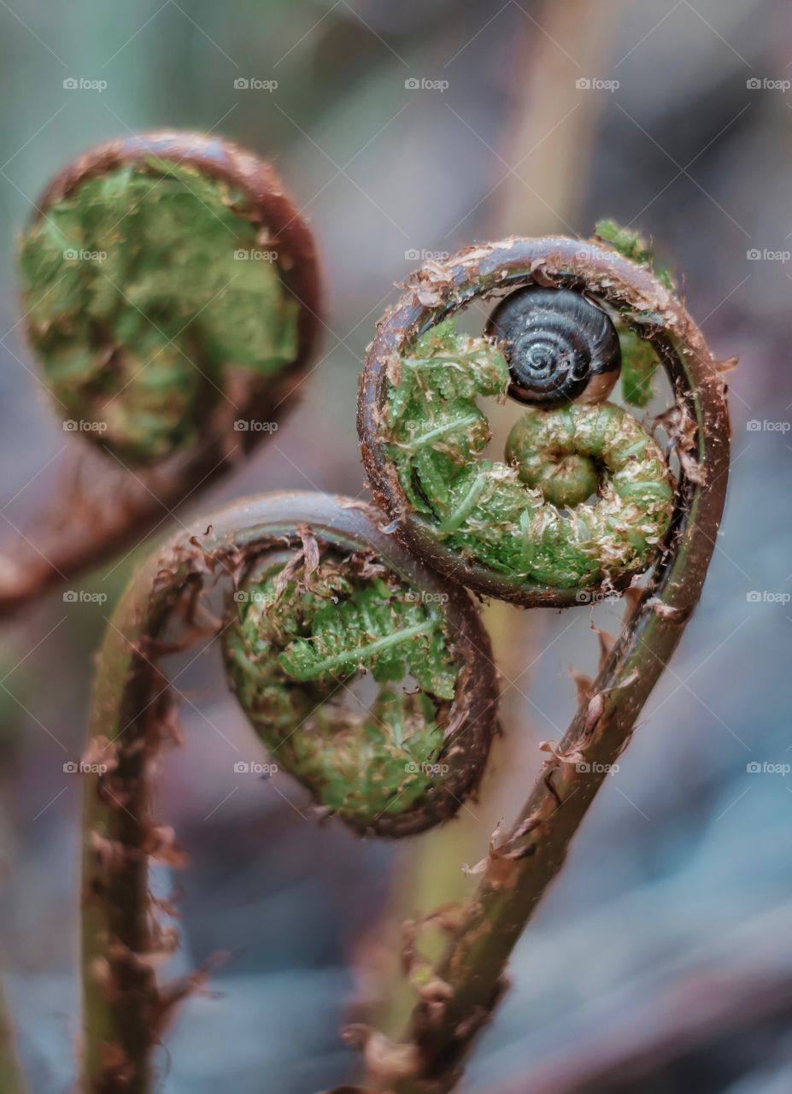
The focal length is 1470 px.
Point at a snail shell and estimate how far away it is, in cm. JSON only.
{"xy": [556, 347], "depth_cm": 7.4}
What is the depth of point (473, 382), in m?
0.074
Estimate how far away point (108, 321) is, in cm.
9.4
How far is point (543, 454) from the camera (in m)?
0.075
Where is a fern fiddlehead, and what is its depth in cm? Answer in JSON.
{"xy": [549, 566], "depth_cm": 7.4}
